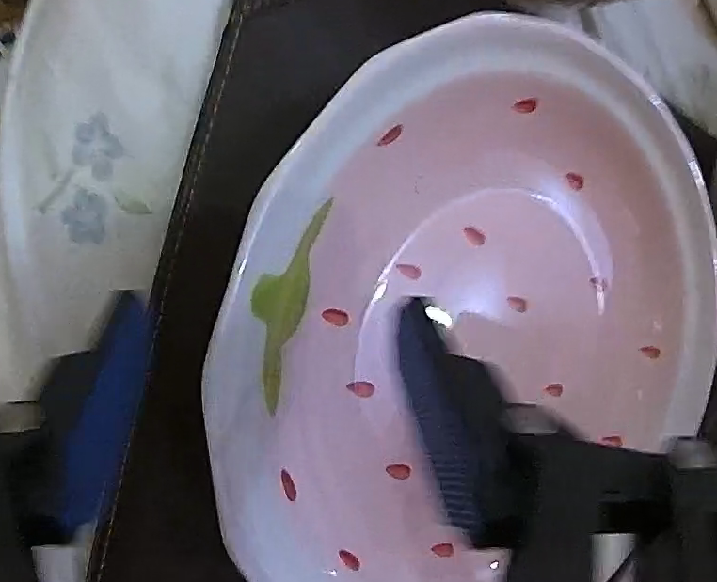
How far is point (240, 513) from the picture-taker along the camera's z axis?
0.402 feet

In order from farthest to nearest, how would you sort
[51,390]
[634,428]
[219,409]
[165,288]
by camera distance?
[634,428]
[165,288]
[219,409]
[51,390]

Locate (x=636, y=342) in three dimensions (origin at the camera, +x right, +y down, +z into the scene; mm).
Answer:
(107, 24, 206)

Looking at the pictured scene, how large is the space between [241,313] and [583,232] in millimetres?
128

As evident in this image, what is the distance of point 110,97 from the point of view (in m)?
0.134

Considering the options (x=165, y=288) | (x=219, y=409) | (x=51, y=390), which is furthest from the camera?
(x=165, y=288)

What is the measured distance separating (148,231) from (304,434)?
6.5 centimetres

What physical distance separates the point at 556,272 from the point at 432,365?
0.328 ft

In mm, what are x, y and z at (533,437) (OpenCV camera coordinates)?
(27, 24, 86)

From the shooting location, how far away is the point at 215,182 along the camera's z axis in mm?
140

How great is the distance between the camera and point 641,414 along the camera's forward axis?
0.673 ft

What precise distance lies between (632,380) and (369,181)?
0.453ft

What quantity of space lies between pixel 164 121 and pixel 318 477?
0.101m

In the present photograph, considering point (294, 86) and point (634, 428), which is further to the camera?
point (634, 428)

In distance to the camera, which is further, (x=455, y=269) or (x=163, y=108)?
(x=455, y=269)

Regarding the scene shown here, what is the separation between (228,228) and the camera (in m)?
0.143

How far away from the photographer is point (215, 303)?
0.144 meters

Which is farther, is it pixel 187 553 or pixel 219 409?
pixel 187 553

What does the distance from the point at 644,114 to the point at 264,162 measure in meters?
0.125

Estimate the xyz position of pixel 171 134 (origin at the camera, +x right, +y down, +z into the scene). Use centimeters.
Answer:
(-4.7, -3.9, 13.8)

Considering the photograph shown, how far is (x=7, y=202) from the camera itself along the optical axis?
132 mm

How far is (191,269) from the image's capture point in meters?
0.140

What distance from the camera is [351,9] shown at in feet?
0.497
